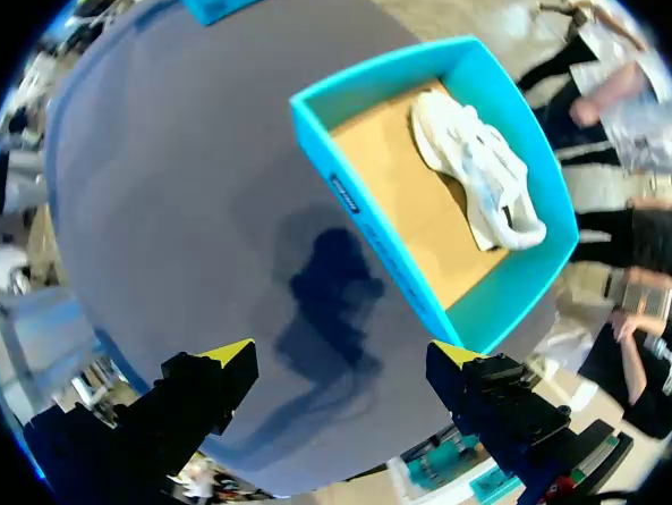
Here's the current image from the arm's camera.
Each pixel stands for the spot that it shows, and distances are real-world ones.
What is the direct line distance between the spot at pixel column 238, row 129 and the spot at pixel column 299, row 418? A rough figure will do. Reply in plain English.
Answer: A string stretched from the spot at pixel column 238, row 129 to the spot at pixel column 299, row 418 would measure 53 cm.
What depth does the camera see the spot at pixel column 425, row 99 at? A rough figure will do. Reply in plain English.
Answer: The z-distance from the camera to the spot at pixel column 425, row 99 is 27 cm.
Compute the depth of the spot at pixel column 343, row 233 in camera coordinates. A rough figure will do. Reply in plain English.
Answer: The distance between the lens and the spot at pixel column 343, row 233 is 35 cm.
